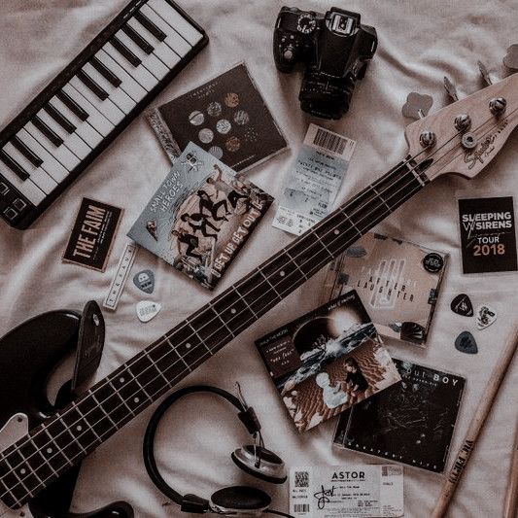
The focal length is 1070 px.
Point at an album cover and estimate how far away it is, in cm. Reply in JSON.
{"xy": [199, 217], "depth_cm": 132.6}
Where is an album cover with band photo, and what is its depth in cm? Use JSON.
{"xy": [327, 361], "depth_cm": 131.4}
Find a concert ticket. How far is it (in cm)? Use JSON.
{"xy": [346, 491], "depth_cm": 131.6}
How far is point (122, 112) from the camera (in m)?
1.312
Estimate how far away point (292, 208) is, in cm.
132.8
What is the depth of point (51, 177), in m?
1.309
